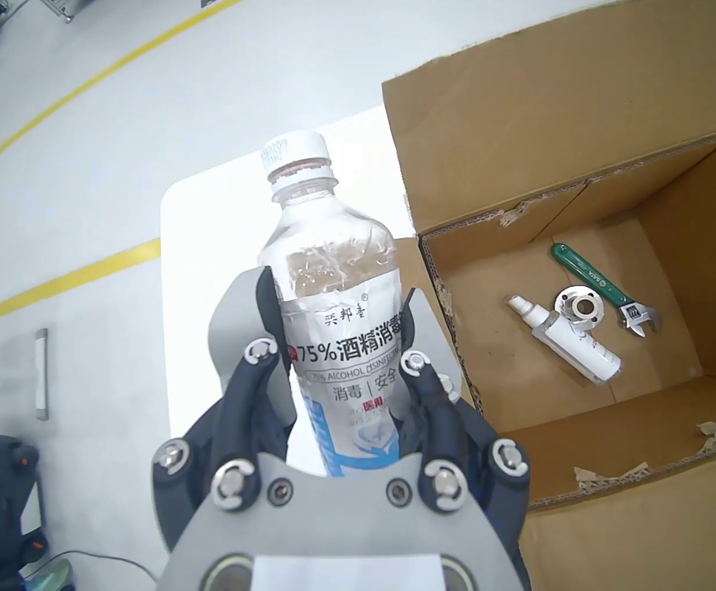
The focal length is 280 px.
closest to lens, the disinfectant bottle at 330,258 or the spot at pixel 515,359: the disinfectant bottle at 330,258
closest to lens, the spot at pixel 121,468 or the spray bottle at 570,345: the spray bottle at 570,345
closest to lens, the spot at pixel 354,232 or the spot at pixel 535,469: the spot at pixel 354,232
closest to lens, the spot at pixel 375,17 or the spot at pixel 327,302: the spot at pixel 327,302
